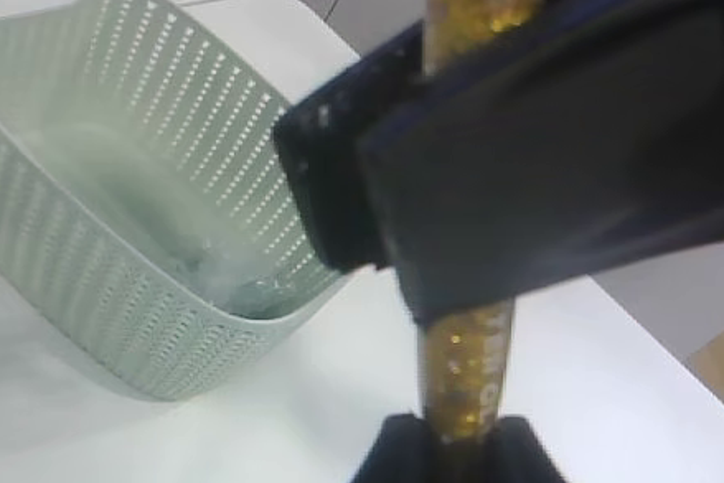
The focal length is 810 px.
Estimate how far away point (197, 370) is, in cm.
37.6
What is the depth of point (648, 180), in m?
0.095
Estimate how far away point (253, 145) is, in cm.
47.6
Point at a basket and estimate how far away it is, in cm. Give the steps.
Position in the image: (108, 79)
Edges: (8, 280), (233, 55)
Span in the image = √((233 − 8)² + (280 − 55)²) = 318 px
True span ≈ 17.0 cm
Distance = focal length × true span ÷ span in the image = 810 × 17.0 ÷ 318 = 43.3 cm
